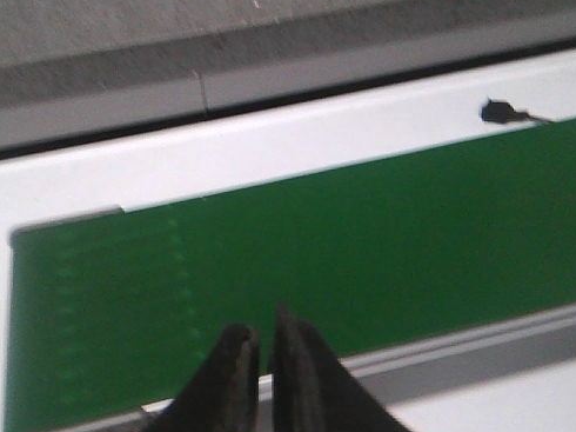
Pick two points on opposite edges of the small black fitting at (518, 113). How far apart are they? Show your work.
True span ≈ 6.6 cm
Edge pixels: (481, 110), (548, 117)
Span in the image = √((548 - 481)² + (117 - 110)²) = 67 px
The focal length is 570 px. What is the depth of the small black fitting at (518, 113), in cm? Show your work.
Distance = focal length × true span / span in the image = 570 × 6.6 / 67 = 56.1 cm
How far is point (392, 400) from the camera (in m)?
0.371
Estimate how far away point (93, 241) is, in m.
0.394
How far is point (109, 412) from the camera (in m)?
0.312
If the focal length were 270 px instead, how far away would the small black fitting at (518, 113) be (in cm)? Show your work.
Distance = focal length × true span / span in the image = 270 × 6.6 / 67 = 26.6 cm
